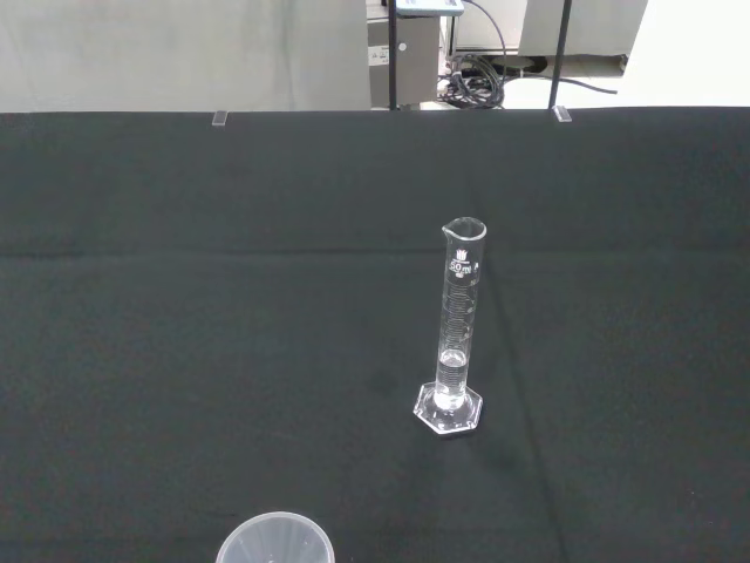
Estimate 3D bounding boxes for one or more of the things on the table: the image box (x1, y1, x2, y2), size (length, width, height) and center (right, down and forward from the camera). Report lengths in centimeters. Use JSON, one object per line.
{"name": "glass graduated cylinder", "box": [435, 244, 480, 409], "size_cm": [2.6, 1.0, 18.3], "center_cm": [6.4, 5.2, 57.1]}

